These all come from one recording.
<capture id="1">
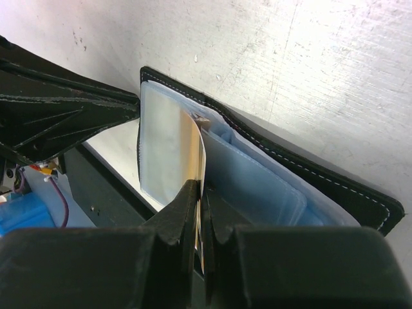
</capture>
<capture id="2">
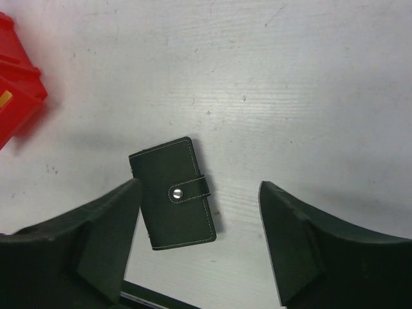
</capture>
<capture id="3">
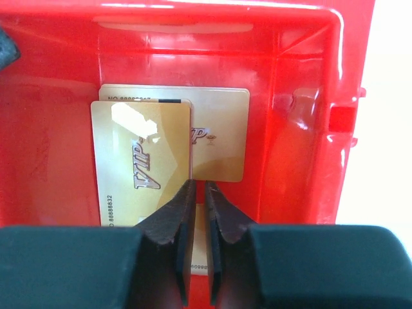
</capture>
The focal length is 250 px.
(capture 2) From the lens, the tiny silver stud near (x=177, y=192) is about 24.9cm away.
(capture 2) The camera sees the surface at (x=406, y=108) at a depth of 19.2cm.
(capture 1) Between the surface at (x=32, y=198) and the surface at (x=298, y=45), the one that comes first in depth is the surface at (x=298, y=45).
